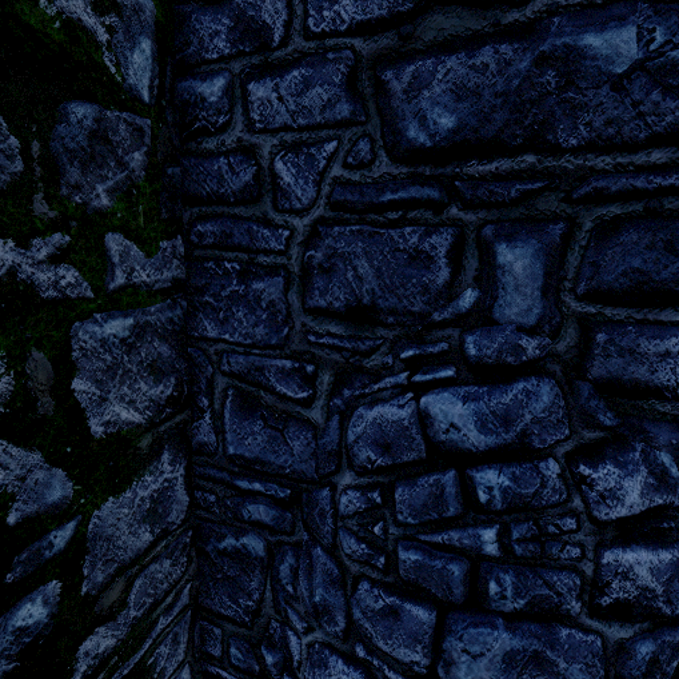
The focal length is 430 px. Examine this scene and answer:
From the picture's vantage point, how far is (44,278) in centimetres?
186

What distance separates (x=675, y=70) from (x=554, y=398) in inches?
54.8

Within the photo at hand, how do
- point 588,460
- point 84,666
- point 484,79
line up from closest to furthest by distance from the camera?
point 484,79 < point 588,460 < point 84,666

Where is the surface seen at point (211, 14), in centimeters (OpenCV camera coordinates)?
(-73, -185, 227)

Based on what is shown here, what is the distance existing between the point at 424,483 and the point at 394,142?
1.68 m

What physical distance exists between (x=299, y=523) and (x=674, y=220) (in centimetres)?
252

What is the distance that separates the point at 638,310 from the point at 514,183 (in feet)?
2.48

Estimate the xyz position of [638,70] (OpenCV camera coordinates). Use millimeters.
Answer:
(1185, -1076, 1697)

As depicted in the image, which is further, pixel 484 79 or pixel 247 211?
pixel 247 211

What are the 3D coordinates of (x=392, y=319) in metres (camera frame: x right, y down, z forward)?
(0.28, -0.11, 2.28)

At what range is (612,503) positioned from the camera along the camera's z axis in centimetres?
196

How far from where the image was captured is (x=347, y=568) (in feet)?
8.10

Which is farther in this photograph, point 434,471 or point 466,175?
point 434,471

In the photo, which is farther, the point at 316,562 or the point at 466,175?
the point at 316,562

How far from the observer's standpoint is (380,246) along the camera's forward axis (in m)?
2.22

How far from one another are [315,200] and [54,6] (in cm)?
144

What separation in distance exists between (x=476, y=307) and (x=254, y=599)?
99.6 inches

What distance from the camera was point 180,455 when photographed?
2897mm

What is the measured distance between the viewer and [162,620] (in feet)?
9.60

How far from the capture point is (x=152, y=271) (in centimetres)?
246

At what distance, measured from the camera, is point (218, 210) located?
2524mm

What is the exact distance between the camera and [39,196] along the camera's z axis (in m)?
1.79

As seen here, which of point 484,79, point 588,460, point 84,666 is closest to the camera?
point 484,79
